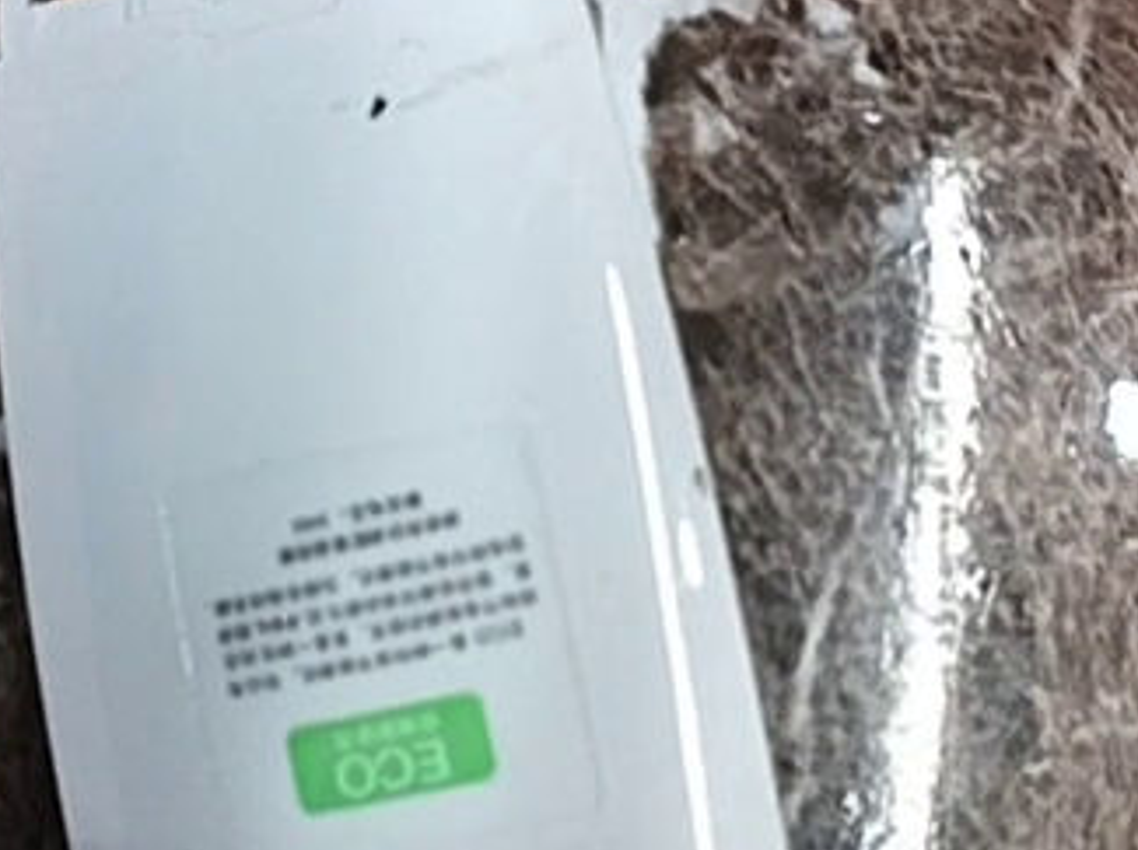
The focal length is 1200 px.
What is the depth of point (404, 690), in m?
0.09
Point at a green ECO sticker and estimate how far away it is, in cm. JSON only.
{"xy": [425, 746], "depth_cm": 8.5}
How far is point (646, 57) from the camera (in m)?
0.11
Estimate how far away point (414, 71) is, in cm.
9.6
